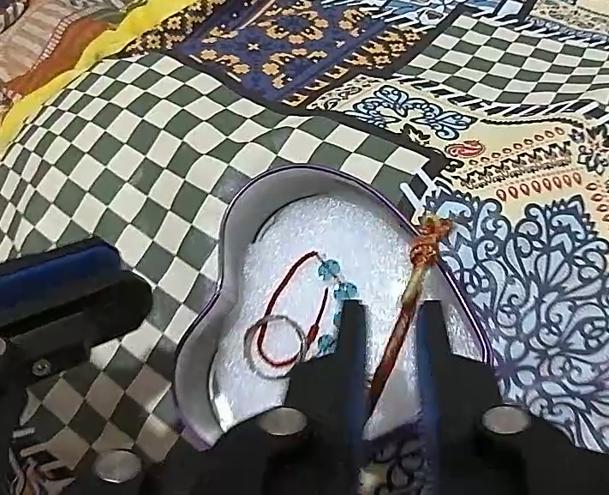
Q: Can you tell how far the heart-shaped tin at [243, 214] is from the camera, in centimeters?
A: 18.6 cm or so.
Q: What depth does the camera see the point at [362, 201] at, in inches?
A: 7.1 in.
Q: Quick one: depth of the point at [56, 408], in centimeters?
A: Roughly 20.3 cm from the viewpoint.
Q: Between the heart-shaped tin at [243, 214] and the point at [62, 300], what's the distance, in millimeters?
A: I'd say 76 mm.
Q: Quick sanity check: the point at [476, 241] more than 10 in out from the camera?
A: No.
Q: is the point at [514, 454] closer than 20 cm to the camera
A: Yes.
